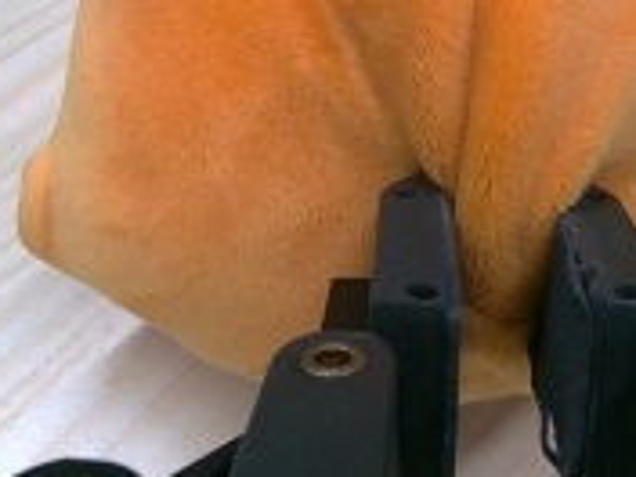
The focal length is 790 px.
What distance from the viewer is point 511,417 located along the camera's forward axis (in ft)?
0.513

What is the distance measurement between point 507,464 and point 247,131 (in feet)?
0.273

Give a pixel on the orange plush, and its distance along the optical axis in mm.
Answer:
(439,77), 98 mm

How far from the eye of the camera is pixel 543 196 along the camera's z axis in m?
0.089

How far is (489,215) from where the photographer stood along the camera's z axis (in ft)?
0.300

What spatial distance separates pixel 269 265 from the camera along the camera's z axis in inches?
4.12

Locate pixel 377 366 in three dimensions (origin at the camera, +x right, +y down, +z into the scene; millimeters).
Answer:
(5, 11, 70)

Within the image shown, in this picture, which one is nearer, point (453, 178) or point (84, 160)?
point (453, 178)

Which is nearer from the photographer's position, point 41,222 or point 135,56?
point 135,56

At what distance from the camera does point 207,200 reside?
0.122 m

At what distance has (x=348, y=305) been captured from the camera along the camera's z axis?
0.090 m

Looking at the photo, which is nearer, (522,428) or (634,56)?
(634,56)

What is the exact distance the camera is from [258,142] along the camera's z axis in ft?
0.384

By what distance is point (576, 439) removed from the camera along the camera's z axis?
80 mm

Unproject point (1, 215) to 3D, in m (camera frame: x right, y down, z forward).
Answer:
(-0.074, -0.006, 0.199)

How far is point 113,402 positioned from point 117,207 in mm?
56

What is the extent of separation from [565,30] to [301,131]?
3.8 cm
